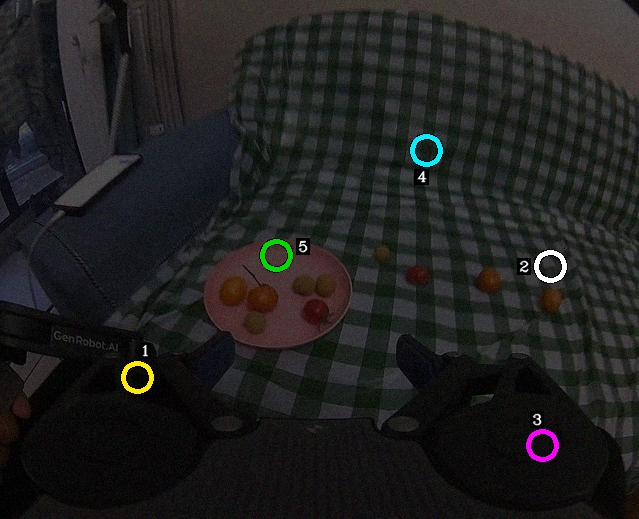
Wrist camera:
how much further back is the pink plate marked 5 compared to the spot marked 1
39.8 centimetres
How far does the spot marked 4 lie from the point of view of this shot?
64.2 centimetres
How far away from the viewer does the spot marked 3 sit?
3.9 centimetres
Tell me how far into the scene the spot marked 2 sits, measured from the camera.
45.9 centimetres
